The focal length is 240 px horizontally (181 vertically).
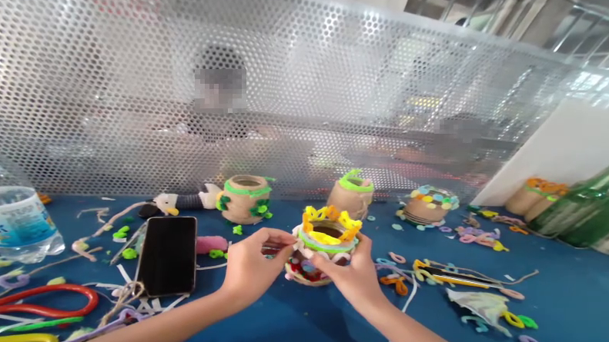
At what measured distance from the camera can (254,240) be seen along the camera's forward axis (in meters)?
0.264

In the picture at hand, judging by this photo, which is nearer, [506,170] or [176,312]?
[176,312]

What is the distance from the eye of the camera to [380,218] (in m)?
0.638

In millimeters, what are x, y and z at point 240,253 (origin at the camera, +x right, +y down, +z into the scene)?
(-71, 121, 251)

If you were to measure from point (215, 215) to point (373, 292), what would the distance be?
14.39 inches

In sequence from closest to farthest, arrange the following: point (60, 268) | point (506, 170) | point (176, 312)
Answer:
point (176, 312) → point (60, 268) → point (506, 170)

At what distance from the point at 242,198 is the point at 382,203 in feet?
1.538

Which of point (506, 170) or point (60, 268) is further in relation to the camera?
point (506, 170)

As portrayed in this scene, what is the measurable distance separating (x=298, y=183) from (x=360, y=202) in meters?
0.243

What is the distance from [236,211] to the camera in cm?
46.1

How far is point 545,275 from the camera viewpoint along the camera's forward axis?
19.80 inches

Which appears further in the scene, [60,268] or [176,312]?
[60,268]

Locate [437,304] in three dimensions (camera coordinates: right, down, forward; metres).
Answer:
(0.211, 0.277, 0.358)

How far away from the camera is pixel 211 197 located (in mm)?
513

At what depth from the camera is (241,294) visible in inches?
8.73

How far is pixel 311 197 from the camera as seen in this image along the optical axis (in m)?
0.705

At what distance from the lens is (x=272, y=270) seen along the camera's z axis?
0.825ft

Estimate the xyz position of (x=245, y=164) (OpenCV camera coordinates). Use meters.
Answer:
(-0.172, -0.023, 0.710)

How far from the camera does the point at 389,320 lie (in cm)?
23.6

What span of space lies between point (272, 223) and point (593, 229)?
2.721ft

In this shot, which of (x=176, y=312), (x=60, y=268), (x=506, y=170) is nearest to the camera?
(x=176, y=312)

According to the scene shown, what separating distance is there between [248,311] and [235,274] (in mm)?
101

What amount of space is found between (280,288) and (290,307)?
39 mm
